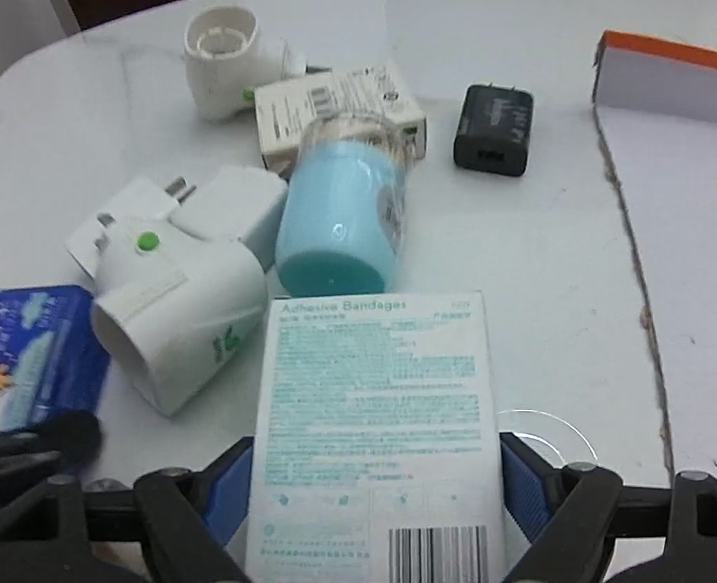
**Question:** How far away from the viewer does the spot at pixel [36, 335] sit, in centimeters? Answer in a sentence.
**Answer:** From the lens, the spot at pixel [36, 335] is about 17.3 cm away.

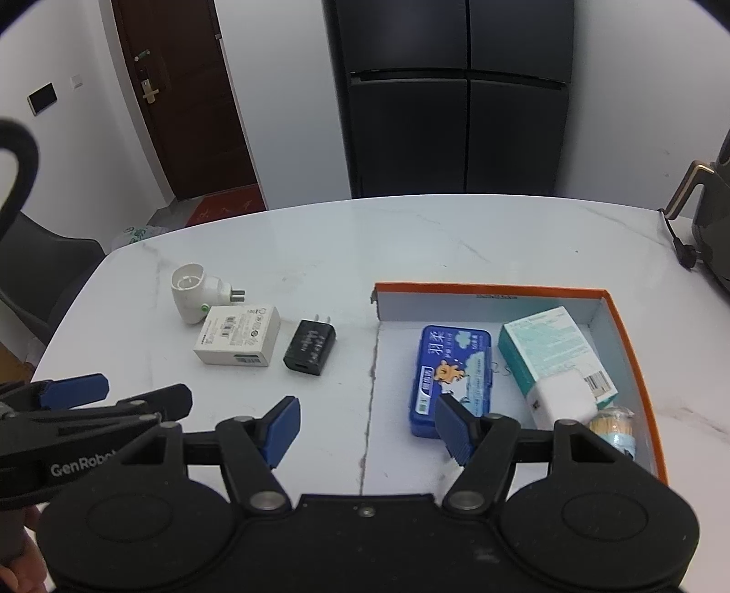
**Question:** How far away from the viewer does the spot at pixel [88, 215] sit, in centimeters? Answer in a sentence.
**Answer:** From the lens, the spot at pixel [88, 215] is about 133.6 cm away.

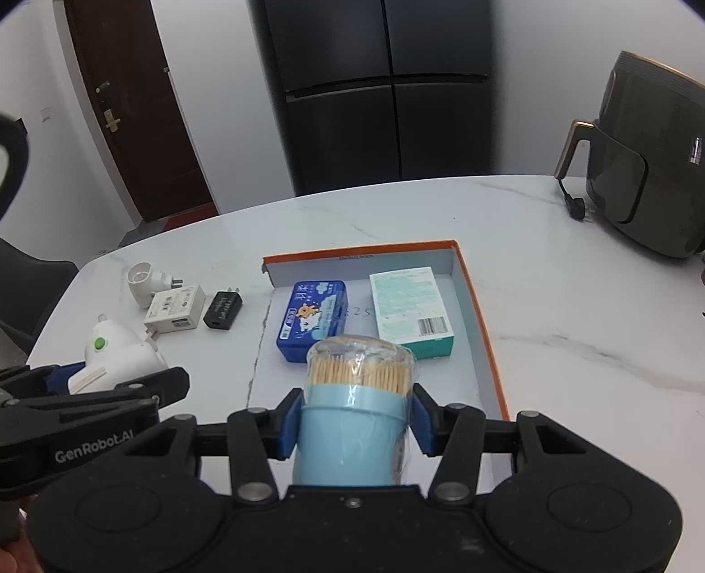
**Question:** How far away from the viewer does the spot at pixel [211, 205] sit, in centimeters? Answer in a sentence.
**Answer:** From the lens, the spot at pixel [211, 205] is about 222.0 cm away.

